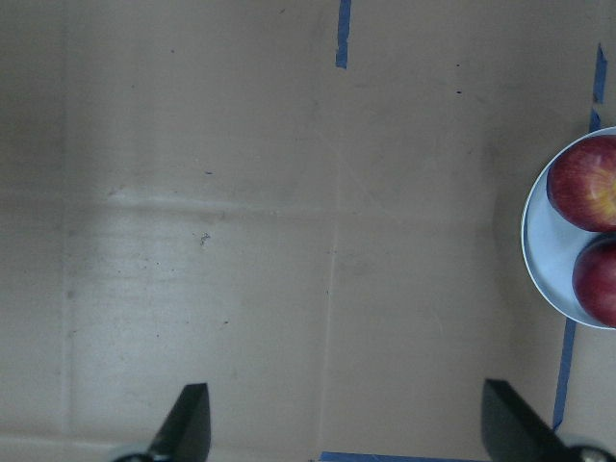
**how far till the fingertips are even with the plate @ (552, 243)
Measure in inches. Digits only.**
9.7

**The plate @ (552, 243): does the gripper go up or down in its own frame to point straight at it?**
up

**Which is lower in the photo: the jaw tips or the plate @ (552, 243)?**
the jaw tips

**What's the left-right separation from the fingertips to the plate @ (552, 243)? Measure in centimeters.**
20.5 right

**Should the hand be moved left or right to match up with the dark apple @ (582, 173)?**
right

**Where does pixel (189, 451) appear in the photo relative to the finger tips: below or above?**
below

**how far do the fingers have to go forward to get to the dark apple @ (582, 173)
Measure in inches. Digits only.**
7.6

